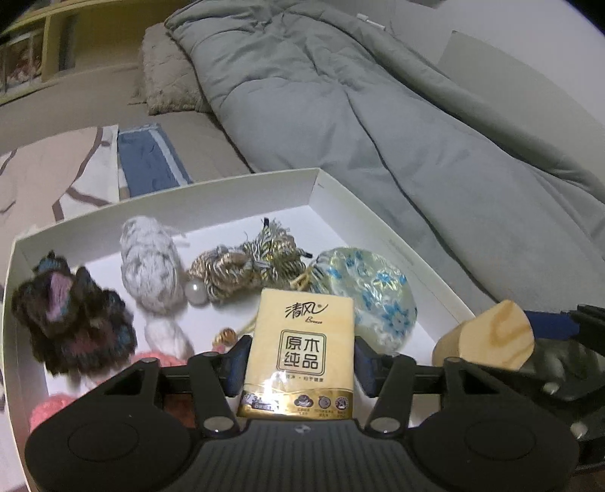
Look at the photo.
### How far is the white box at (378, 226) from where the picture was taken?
about 26.0 cm

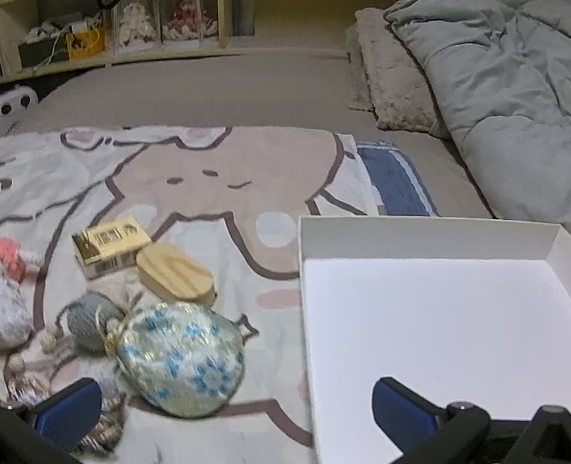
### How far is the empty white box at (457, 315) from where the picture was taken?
about 36.3 cm

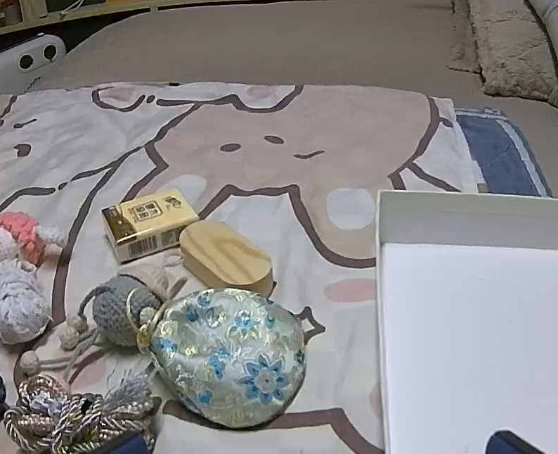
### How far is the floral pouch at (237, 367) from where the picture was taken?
about 29.8 cm

